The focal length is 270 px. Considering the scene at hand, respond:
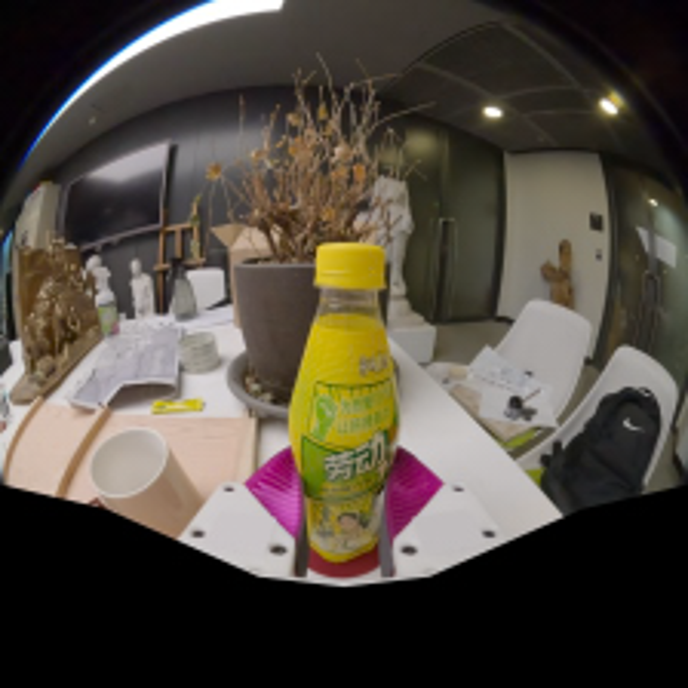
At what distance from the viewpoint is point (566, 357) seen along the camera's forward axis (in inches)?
30.08

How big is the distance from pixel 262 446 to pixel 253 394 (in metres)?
0.112

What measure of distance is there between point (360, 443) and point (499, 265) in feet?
12.961

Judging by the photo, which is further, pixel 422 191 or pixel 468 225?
pixel 468 225

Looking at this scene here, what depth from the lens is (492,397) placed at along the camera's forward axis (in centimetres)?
85.5

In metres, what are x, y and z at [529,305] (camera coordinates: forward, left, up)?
(0.974, -0.821, 0.166)

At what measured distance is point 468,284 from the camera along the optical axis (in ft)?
10.385

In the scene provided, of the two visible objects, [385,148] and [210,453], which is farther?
[385,148]

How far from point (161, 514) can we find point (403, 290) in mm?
2304

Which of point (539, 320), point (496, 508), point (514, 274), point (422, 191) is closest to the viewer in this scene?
point (496, 508)

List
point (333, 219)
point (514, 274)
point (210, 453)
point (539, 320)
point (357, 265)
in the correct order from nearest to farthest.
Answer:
point (357, 265)
point (210, 453)
point (333, 219)
point (539, 320)
point (514, 274)

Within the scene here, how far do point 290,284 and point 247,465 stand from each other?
199mm

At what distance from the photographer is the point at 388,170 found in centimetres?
220.8

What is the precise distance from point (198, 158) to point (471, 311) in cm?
367.1

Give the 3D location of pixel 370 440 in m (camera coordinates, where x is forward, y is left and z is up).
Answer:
(0.109, -0.011, -0.041)

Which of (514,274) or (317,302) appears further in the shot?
(514,274)

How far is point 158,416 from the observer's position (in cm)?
32.0

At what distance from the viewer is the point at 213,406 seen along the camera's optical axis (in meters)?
0.364

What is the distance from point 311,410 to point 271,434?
0.242 m

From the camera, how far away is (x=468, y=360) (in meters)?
2.313

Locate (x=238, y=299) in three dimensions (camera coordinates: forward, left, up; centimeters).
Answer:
(35.0, 14.8, 6.1)

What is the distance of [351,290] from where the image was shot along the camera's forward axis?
0.102m

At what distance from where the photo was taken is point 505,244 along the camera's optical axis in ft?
10.244
